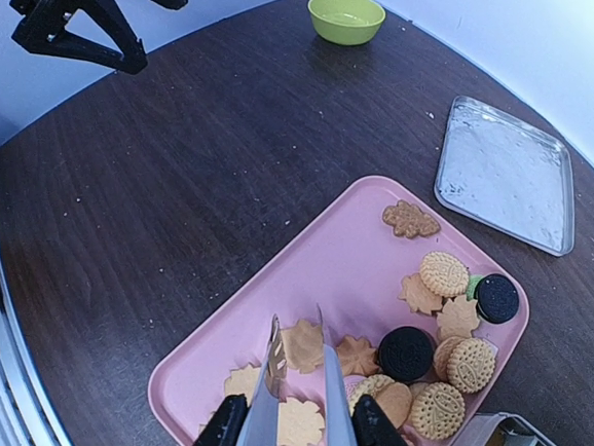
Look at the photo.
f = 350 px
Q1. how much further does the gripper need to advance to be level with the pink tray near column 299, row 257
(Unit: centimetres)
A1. Looks like 21.0cm.

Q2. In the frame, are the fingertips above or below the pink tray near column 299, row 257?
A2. The fingertips appear below the pink tray near column 299, row 257 in the frame.

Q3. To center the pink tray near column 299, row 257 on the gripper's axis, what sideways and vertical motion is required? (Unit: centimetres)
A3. The gripper should go 0.2cm right and 6.5cm down.

